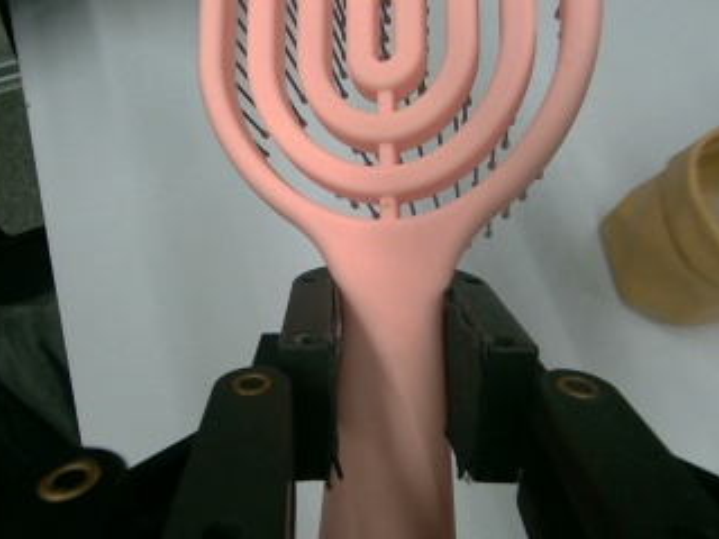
> As seen in the photo, which lies farther from the camera: the point at (x=178, y=223) or the point at (x=392, y=450)?
point at (x=178, y=223)
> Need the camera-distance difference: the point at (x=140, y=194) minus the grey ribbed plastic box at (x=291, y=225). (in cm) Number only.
Not in the image.
> Let me check the distance from the pink hairbrush at (x=389, y=293) to the point at (x=446, y=515). (in cm) Number only.
4
> How far is the point at (x=533, y=486) to the point at (x=59, y=230) in cm? Number only.
27
